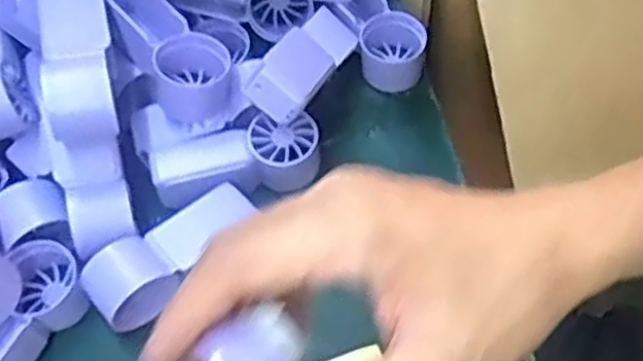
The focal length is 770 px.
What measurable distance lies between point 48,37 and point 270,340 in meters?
0.22

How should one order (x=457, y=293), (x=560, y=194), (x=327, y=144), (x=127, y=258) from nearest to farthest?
(x=457, y=293), (x=560, y=194), (x=127, y=258), (x=327, y=144)

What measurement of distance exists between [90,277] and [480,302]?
0.759 ft

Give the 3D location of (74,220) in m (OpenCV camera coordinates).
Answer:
(-0.126, 0.021, 0.413)

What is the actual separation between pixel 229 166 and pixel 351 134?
3.22 inches

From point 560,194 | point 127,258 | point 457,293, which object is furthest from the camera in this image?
point 127,258

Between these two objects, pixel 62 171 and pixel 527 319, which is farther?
pixel 62 171

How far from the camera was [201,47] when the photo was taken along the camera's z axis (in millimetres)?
442

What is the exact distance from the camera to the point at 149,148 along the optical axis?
441 millimetres

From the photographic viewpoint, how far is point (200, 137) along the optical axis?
44.1cm

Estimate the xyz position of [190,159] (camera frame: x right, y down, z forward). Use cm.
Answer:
(-7.1, -1.1, 43.3)

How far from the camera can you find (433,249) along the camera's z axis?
0.25 m

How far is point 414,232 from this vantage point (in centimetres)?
24.9

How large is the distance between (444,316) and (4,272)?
0.25 metres

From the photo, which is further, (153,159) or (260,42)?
(260,42)

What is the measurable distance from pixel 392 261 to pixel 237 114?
0.720 ft

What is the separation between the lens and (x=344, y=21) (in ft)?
1.54

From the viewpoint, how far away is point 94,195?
0.42 m

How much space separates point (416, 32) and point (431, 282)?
0.26 meters

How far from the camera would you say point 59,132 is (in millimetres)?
400

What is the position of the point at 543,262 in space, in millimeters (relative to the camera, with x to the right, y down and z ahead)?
(76, 28, 257)

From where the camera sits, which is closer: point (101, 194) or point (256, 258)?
point (256, 258)

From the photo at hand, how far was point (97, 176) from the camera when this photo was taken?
417 millimetres
